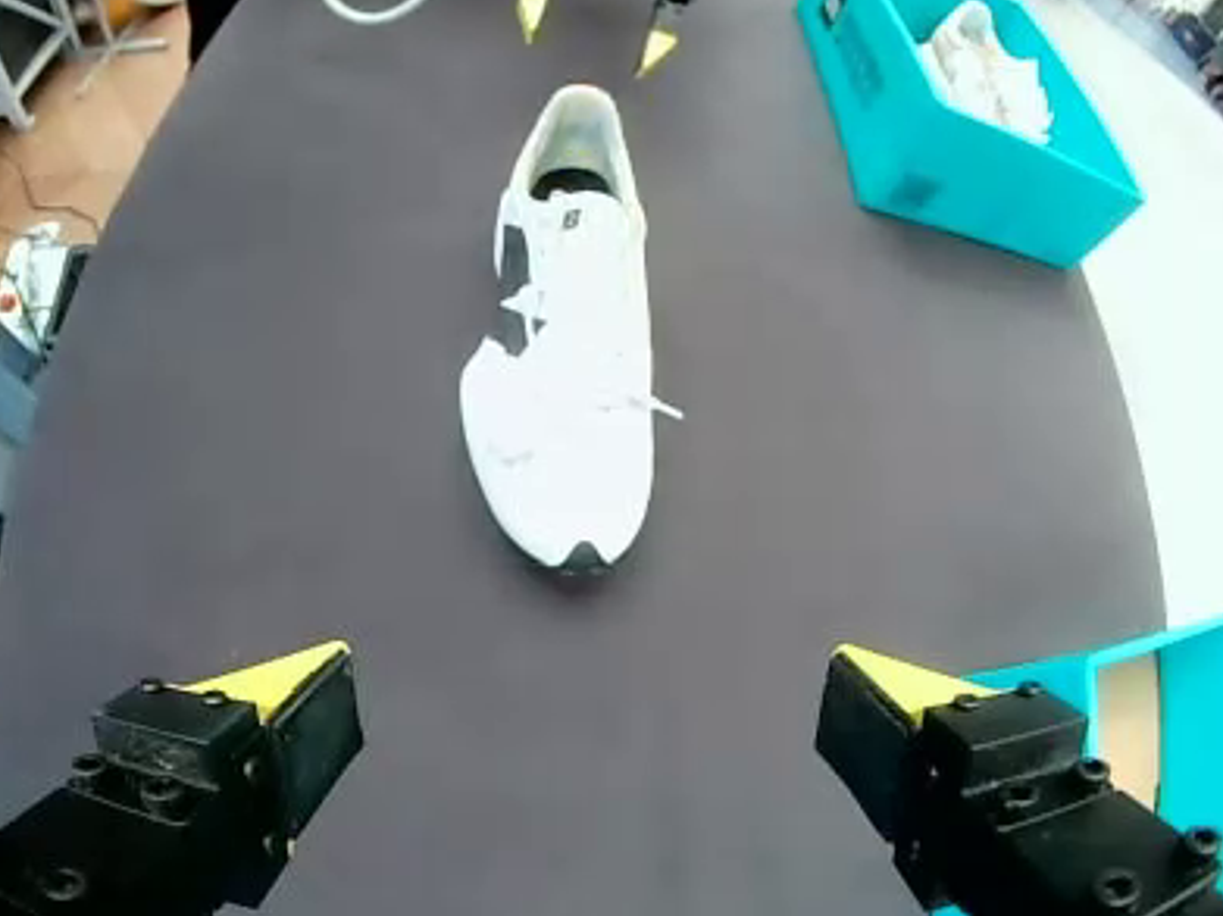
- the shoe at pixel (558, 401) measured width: 4.0 inches
